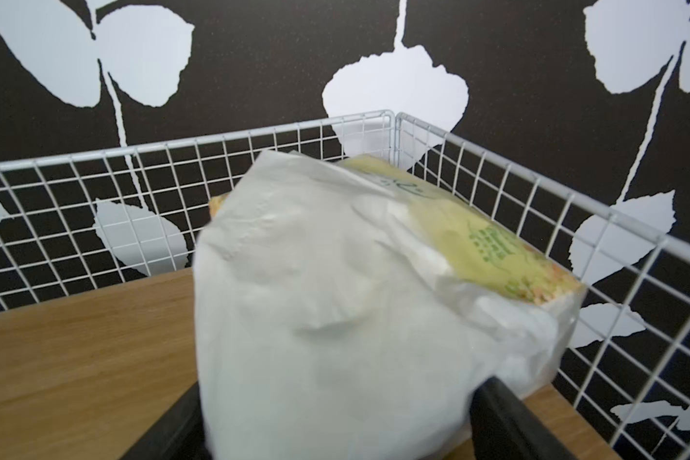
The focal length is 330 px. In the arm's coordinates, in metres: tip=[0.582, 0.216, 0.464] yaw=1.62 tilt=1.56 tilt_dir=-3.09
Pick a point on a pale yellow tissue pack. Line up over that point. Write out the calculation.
Pale yellow tissue pack: pixel (336, 306)
Spot straight below the gripper: (345, 388)
Offset right in the image ≈ -0.001 m
Offset up in the image ≈ 0.001 m
Image right, in the arm's axes = (cos(yaw), sin(yaw)) = (cos(1.62), sin(1.62)) = (-0.049, 0.999)
Image up, in the arm's axes = (-sin(yaw), cos(yaw)) = (-0.999, -0.049)
Move = offset right * image right + offset up * image up = -0.001 * (-0.049, 0.999) + 0.001 * (-0.999, -0.049) = (-0.001, -0.001) m
Target = tip + move = (0.582, 0.216) + (-0.001, -0.001) = (0.581, 0.215) m
Length of the move = sqrt((-0.001)^2 + (-0.001)^2) = 0.001 m
Lined up already (within 0.02 m)? 0.001 < 0.02, so yes
